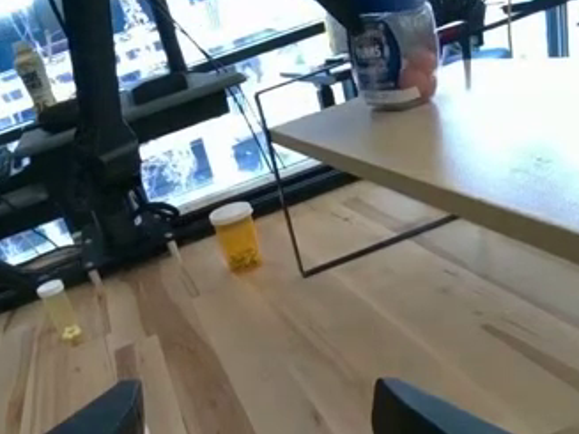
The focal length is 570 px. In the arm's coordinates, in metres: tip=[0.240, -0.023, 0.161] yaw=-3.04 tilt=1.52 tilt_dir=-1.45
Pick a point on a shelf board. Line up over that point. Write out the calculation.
Shelf board: pixel (539, 153)
Going straight down, the gripper lands: below the picture
Error right in the picture ~ 0.140 m
Error up in the picture ~ 0.178 m
Picture right, in the arm's axes = (cos(yaw), sin(yaw)) = (cos(-3.04), sin(-3.04)) = (-0.995, -0.101)
Picture up, in the arm's axes = (-sin(yaw), cos(yaw)) = (0.101, -0.995)
Move = error right * picture right + error up * picture up = 0.140 * (-0.995, -0.101) + 0.178 * (0.101, -0.995) = (-0.121, -0.191) m
Goal = tip + move = (0.240, -0.023) + (-0.121, -0.191) = (0.119, -0.214) m
Length of the move = sqrt((-0.121)**2 + (-0.191)**2) = 0.226 m
Already lined up (within 0.02 m)? 0.226 >= 0.02, so no
